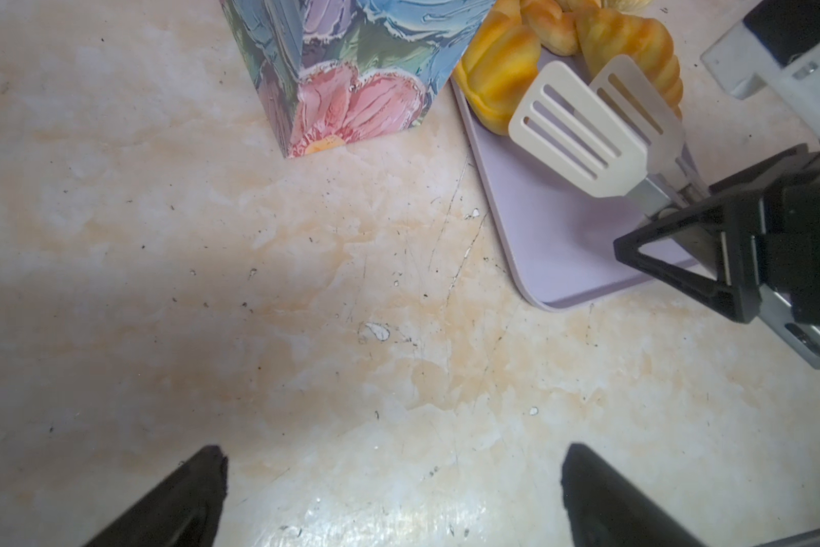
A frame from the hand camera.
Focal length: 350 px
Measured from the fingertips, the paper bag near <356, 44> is 16cm away.
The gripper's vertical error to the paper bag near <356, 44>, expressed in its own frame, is 10cm up.
